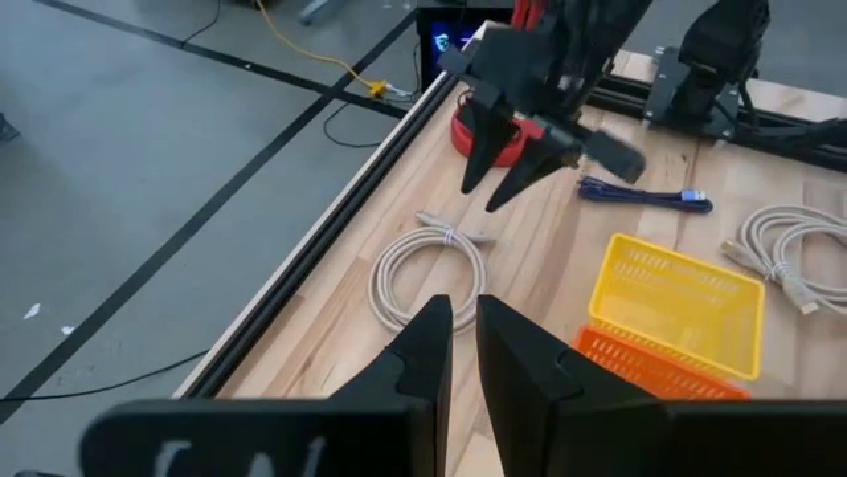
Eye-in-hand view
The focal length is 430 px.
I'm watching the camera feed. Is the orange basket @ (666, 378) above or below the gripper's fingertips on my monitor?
below
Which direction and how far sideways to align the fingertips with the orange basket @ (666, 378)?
right 21.5 centimetres
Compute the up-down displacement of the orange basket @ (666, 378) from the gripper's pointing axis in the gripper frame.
down 20.1 centimetres
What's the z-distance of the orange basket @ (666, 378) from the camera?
40.1 centimetres
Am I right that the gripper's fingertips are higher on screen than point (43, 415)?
yes
